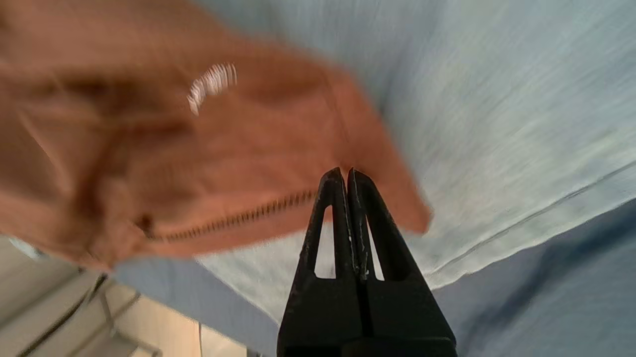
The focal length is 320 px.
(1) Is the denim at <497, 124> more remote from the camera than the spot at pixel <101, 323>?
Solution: nope
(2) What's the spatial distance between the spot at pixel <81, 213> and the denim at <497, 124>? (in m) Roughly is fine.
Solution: 0.26
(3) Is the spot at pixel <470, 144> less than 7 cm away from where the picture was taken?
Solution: nope
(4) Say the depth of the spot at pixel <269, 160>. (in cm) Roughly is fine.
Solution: 17
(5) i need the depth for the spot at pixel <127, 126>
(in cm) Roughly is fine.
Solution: 18
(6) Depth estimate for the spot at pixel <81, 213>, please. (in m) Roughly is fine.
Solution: 0.22
